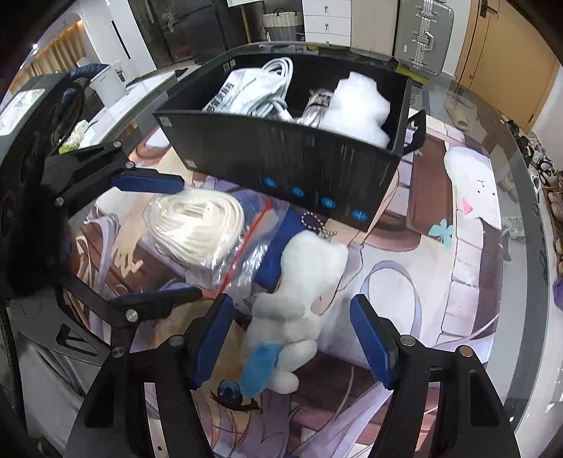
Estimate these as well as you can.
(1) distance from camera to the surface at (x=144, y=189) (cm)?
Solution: Approx. 13.3 cm.
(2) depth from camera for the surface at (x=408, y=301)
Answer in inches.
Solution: Approx. 4.9 in.
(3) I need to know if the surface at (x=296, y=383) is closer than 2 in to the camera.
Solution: No.
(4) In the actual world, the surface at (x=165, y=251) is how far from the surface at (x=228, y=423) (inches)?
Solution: Approx. 5.3 in.
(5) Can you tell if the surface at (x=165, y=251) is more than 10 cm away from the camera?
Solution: Yes.
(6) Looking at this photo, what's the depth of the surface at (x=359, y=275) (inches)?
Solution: Approx. 5.3 in.
